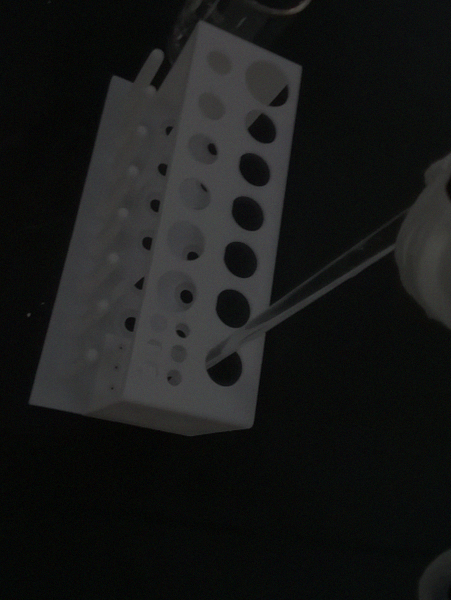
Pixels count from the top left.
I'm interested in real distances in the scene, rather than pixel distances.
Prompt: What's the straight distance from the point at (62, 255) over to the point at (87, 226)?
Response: 1.0 inches.

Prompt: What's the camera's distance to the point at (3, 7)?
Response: 15.9 inches.

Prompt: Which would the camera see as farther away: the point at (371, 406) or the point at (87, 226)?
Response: The point at (371, 406).

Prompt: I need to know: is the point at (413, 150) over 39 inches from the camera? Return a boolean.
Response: False

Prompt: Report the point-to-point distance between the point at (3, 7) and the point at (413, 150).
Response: 13.8 inches.

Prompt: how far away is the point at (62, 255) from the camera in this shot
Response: 15.0 inches.

